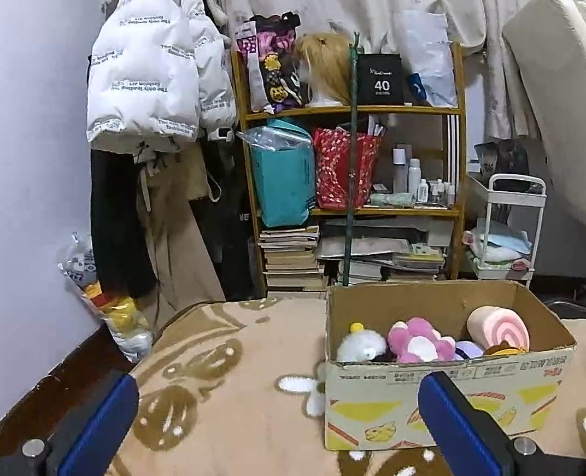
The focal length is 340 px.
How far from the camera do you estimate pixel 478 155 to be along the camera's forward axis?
97.9cm

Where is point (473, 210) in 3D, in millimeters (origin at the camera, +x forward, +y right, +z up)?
(1019, 603, 108)

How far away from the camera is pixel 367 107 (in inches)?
36.93

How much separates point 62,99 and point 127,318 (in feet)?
2.697

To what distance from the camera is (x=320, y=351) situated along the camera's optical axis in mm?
423

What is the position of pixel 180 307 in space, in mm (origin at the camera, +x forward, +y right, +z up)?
(1129, -397, -240)

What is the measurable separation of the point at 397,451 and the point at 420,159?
1.095 meters

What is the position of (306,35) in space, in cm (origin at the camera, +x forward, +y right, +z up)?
(98.3, 5.1, 68.2)

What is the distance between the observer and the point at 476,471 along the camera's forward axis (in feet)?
0.196

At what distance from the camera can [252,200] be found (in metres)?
1.075

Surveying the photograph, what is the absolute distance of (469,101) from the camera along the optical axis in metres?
1.095

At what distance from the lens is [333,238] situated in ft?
3.705

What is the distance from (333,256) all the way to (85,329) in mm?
946

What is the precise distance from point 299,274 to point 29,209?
933mm

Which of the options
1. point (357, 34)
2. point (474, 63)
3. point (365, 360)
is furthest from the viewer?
point (474, 63)

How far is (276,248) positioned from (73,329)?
0.793 m

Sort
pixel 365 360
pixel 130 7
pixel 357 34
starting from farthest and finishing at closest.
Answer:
1. pixel 357 34
2. pixel 130 7
3. pixel 365 360

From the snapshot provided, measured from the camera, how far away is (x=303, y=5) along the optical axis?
3.335ft

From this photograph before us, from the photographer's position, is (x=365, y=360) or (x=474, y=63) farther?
(x=474, y=63)

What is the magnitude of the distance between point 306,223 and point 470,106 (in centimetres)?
79.2

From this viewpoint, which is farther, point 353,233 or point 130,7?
point 353,233

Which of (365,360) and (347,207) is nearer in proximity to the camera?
(365,360)

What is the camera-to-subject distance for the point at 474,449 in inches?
2.52
